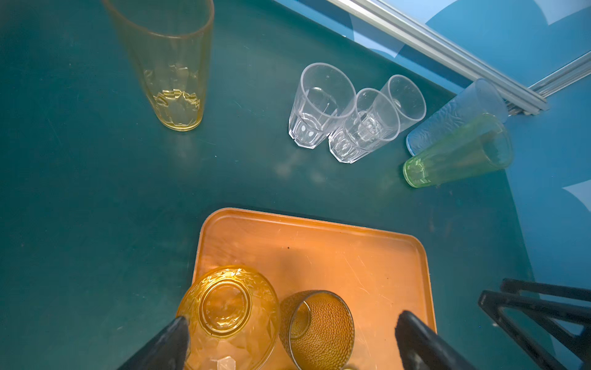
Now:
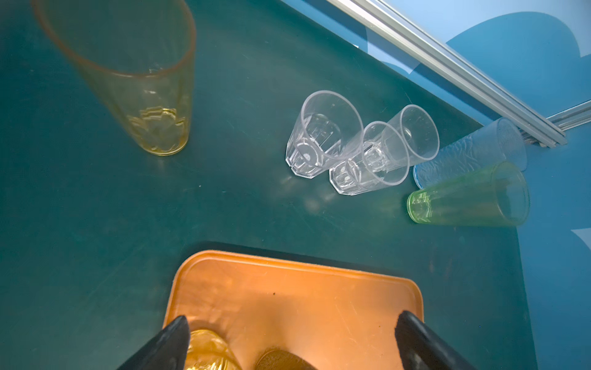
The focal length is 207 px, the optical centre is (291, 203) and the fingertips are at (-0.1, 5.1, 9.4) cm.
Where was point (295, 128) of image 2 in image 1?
[295, 101]
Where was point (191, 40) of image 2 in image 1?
[211, 14]
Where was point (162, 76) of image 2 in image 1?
[188, 38]
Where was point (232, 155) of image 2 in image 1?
[241, 130]
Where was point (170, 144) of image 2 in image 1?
[188, 119]
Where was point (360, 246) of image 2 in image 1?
[363, 208]
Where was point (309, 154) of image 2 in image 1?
[309, 124]
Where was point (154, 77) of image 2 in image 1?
[184, 41]
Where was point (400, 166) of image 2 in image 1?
[393, 131]
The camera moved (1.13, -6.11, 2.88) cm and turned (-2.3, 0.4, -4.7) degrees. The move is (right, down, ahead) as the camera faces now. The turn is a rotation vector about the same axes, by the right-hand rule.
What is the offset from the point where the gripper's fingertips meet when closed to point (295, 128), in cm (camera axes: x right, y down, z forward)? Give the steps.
Same point in image 1: (295, 101)
Lens distortion: small, but non-square pixels can throw off triangulation
Depth by eye ≈ 25.5 cm
Right of the camera ≈ 0.5 cm
Down from the camera ≈ -8.6 cm
Offset = (right, down, depth) - fingertips = (0.5, -8.6, 25.5) - (-0.1, 5.1, 9.4) = (0.6, -13.7, 16.1) cm
Between the fingers? no
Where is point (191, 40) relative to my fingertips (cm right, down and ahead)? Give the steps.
Same point in image 1: (211, 14)
Lens distortion: small, but non-square pixels can throw off triangulation
Depth by eye ≈ 14.2 cm
Right of the camera ≈ -6.8 cm
Down from the camera ≈ -10.4 cm
Offset = (right, down, depth) - fingertips = (-6.8, -10.4, 14.2) - (-0.1, 5.1, 9.4) = (-6.7, -15.5, 4.8) cm
Between the fingers? no
